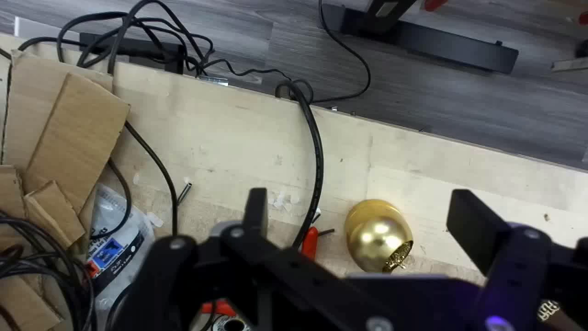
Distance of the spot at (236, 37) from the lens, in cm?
about 122.8 cm

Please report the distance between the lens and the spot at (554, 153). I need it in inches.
about 49.7 in

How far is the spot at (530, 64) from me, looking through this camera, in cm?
about 120.1 cm

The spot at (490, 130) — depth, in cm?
about 125.8 cm

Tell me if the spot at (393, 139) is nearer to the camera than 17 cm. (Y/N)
N

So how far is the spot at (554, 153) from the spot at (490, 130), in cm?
about 25.8 cm

